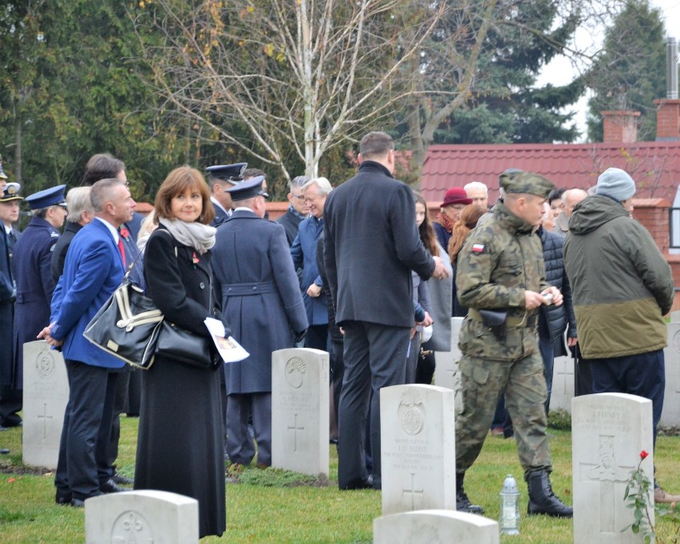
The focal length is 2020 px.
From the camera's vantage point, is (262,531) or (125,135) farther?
(125,135)

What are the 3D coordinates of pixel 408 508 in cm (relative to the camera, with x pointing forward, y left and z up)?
(1115, -38, -131)

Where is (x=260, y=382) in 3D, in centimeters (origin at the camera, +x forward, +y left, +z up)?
(1516, 60, -83)

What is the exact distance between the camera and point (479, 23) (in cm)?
5000

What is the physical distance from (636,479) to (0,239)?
9.95m

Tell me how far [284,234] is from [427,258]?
2.40 m

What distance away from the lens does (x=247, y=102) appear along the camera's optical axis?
121 feet

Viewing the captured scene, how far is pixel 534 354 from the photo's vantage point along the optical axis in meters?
11.6

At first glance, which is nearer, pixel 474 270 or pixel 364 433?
pixel 474 270

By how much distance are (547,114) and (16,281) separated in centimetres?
5162

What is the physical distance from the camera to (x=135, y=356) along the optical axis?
9829 millimetres

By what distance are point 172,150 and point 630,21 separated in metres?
16.9

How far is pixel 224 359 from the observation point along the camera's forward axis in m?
9.88

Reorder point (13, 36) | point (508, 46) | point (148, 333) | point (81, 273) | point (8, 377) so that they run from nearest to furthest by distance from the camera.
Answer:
point (148, 333) → point (81, 273) → point (8, 377) → point (13, 36) → point (508, 46)

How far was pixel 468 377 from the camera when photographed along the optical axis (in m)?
11.6

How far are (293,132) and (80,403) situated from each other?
2238cm

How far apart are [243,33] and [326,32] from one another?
3915 millimetres

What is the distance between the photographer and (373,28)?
1437 inches

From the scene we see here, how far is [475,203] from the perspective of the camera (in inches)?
693

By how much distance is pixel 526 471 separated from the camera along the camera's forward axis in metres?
11.7

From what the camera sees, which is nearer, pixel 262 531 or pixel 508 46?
pixel 262 531

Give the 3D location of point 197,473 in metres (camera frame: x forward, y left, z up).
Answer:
(9.84, 0.69, -0.98)

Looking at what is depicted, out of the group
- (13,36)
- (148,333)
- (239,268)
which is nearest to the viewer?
(148,333)
